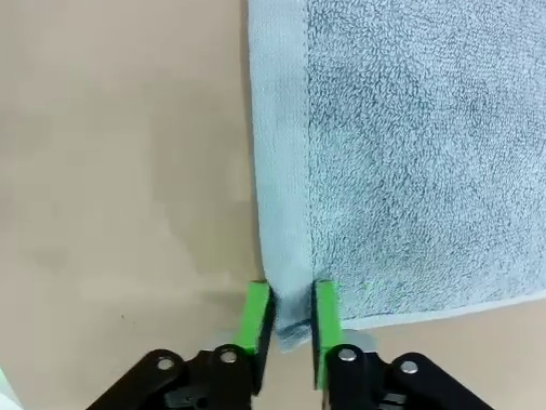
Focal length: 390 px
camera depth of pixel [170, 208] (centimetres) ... 13.6
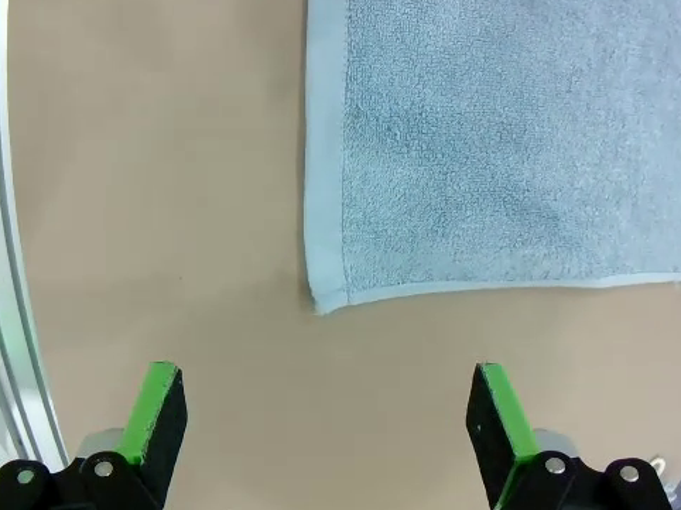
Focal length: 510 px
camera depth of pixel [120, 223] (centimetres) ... 22.8
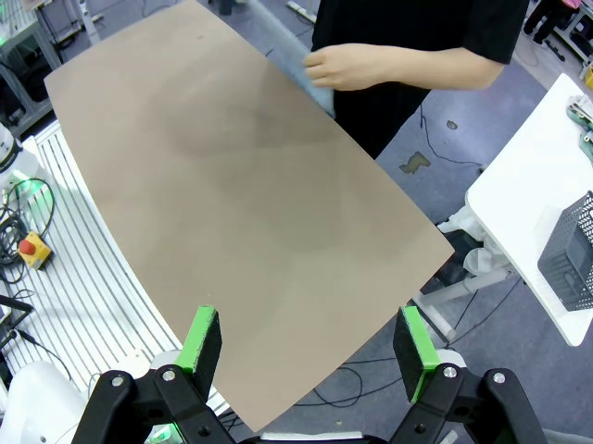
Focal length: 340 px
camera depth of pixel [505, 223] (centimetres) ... 79.3
